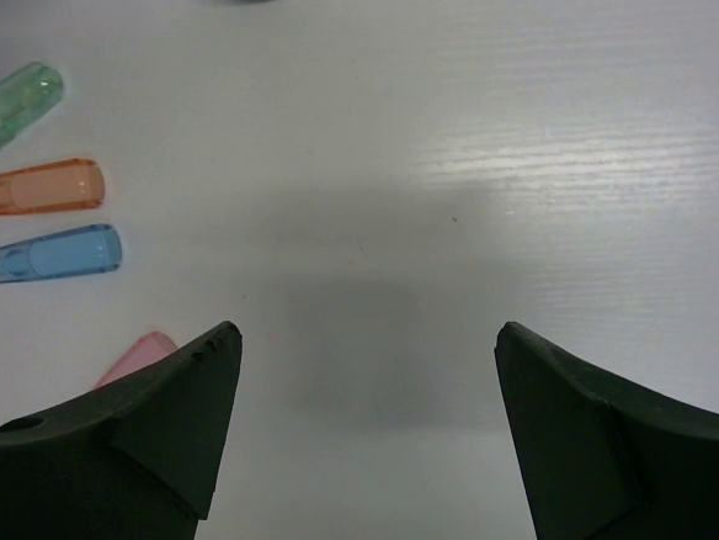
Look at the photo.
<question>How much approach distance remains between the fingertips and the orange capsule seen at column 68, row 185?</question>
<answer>~118 millimetres</answer>
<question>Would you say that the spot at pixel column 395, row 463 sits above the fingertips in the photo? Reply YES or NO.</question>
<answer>NO</answer>
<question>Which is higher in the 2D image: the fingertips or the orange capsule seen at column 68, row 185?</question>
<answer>the orange capsule seen at column 68, row 185</answer>
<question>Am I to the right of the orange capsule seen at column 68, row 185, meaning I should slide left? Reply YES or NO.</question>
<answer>YES</answer>
